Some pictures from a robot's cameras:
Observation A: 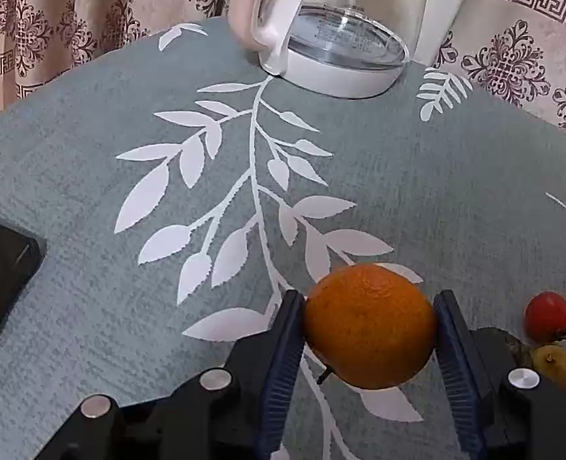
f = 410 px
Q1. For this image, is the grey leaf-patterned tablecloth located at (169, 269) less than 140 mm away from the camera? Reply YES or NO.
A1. NO.

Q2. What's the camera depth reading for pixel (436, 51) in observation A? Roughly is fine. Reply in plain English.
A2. Pixel (436, 51) in observation A has a depth from the camera of 464 mm.

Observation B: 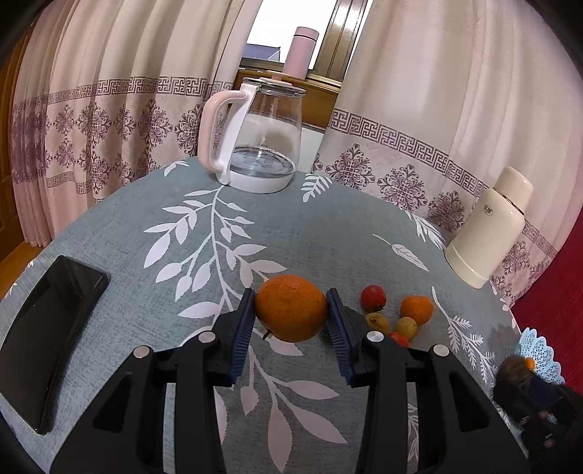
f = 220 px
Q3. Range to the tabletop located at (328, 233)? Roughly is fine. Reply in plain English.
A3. The tabletop located at (328, 233) has a depth from the camera of 322 mm.

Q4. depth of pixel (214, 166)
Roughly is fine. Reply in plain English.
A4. The depth of pixel (214, 166) is 324 mm.

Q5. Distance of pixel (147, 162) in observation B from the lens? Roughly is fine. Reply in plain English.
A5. The camera is separated from pixel (147, 162) in observation B by 541 mm.

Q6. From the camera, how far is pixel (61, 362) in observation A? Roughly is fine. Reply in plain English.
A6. Pixel (61, 362) in observation A appears at a camera distance of 143 mm.

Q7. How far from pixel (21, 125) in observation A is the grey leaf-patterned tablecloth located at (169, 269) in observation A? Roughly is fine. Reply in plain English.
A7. The estimated distance from pixel (21, 125) in observation A to the grey leaf-patterned tablecloth located at (169, 269) in observation A is 146 mm.

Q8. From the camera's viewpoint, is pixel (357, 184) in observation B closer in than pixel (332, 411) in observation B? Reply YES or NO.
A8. NO.

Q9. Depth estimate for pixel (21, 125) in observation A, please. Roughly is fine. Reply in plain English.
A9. Pixel (21, 125) in observation A lies at roughly 218 mm from the camera.

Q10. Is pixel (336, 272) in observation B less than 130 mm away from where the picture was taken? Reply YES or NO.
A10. NO.

